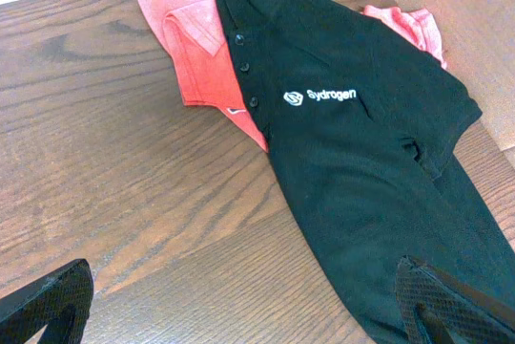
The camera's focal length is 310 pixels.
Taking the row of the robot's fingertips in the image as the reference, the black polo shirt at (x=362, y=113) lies above it.
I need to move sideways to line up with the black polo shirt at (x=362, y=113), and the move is 5.5 inches to the right.
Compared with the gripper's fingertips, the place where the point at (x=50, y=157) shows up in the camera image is higher.
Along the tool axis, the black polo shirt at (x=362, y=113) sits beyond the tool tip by 11.1 inches.
